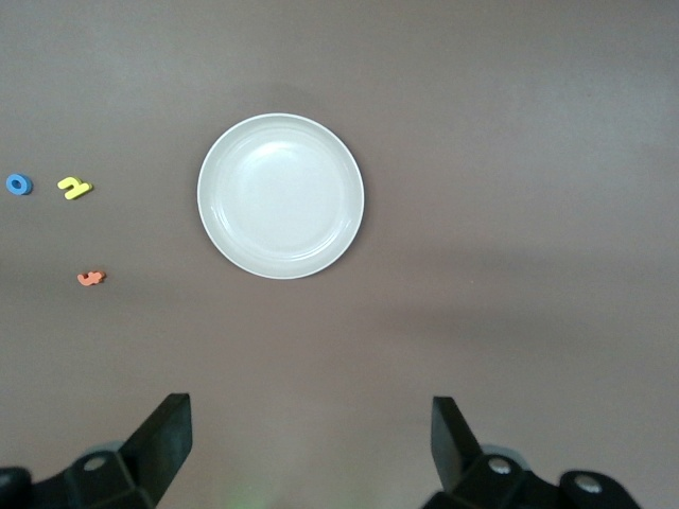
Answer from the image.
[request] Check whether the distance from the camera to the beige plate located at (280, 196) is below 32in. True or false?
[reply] True
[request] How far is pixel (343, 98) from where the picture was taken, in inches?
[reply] 19in
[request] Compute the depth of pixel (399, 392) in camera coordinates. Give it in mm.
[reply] 586mm
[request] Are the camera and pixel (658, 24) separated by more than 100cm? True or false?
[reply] False
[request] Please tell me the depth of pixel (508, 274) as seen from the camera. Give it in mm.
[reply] 542mm
